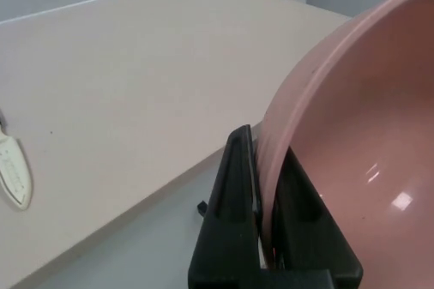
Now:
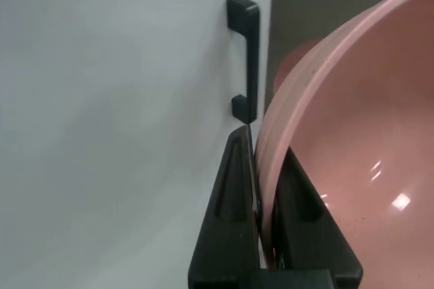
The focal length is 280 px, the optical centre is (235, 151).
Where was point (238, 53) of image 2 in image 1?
[196, 223]
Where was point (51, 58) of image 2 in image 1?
[115, 270]
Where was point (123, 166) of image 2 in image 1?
[139, 288]
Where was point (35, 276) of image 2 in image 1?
out of view
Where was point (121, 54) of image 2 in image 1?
[141, 255]
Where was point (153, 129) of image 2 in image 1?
[154, 269]
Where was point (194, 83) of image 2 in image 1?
[173, 245]
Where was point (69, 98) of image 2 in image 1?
[119, 277]
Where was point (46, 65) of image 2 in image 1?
[113, 272]
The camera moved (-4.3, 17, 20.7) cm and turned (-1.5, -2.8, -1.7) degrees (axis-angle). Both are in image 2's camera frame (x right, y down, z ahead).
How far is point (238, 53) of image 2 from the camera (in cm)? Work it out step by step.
Match in image 1: (196, 223)
Lens distortion: small
With the camera's turn undone = (196, 223) rotated by (1.5, 2.8, 1.7) degrees = (208, 214)
Parallax in y = 214 - 53 = 161 px
Pixels from centre = 214 - 151 = 63 px
Depth = (focal length * move down - pixels from centre * move ahead) / parallax = (280 * 17 - 63 * 20.7) / 161 = (4760 - 1304.1) / 161 = 3455.9 / 161 = 21.5 cm
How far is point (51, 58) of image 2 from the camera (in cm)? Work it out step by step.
Match in image 1: (115, 270)
Lens distortion: small
With the camera's turn undone = (115, 270) rotated by (1.5, 2.8, 1.7) degrees = (129, 256)
Parallax in y = 256 - 58 = 198 px
Pixels from centre = 256 - 151 = 105 px
Depth = (focal length * move down - pixels from centre * move ahead) / parallax = (280 * 17 - 105 * 20.7) / 198 = (4760 - 2173.5) / 198 = 2586.5 / 198 = 13.1 cm
